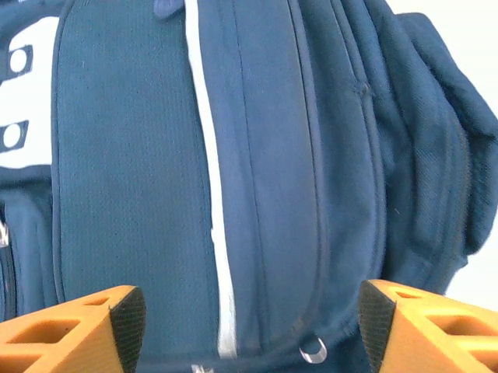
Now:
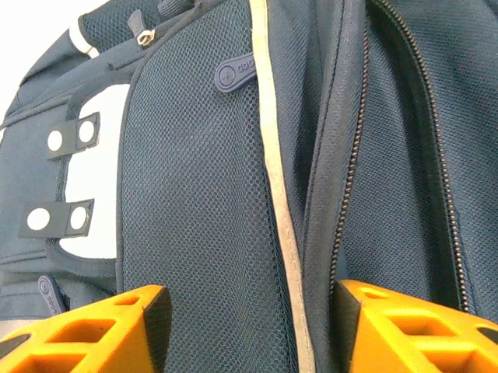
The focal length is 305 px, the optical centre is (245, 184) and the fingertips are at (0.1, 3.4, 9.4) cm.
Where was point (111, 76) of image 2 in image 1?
[44, 8]
